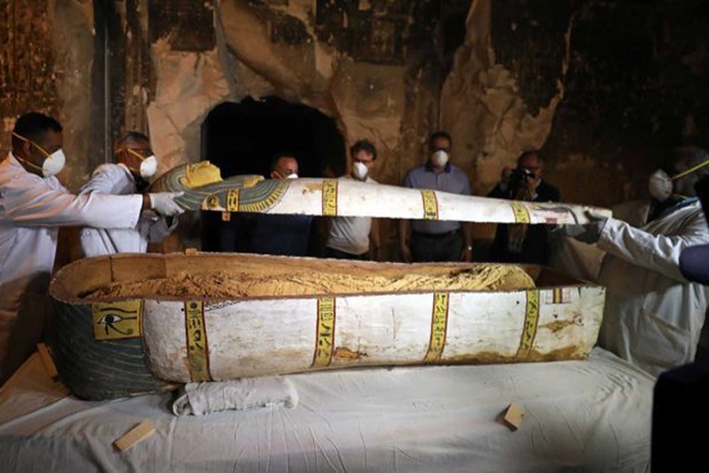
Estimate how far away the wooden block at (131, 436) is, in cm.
204.3
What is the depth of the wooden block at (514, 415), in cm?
232.8
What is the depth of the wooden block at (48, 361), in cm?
263.5
